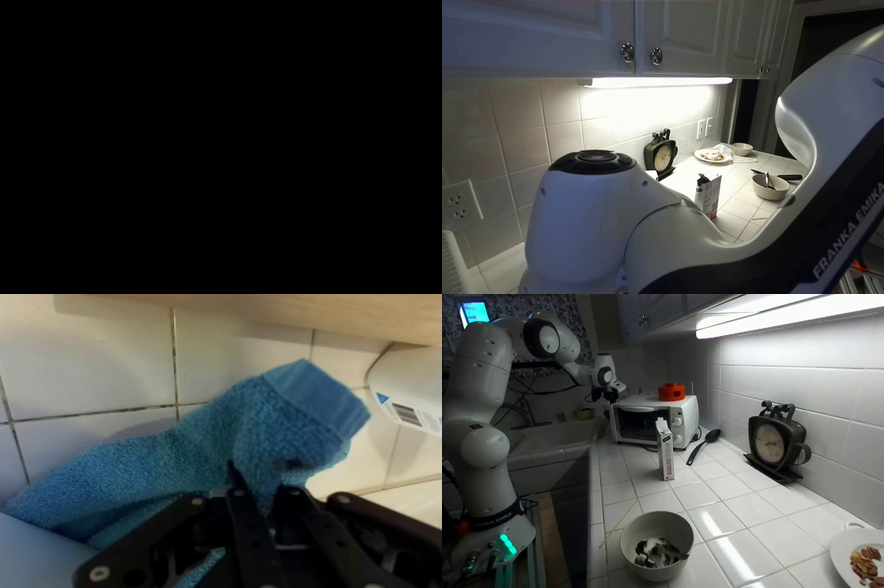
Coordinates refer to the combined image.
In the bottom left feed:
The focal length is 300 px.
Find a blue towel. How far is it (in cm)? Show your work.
Position in the image: (160, 465)
Edges: (60, 534), (360, 400)
Apparent size = sqrt((360 - 60)^2 + (534 - 400)^2) = 329 px
Physical size ≈ 20.8 cm
Depth = focal length * physical size / apparent size = 300 * 20.8 / 329 = 19.0 cm
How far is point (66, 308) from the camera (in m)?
0.183
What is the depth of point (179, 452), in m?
0.203
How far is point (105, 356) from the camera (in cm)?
20.0
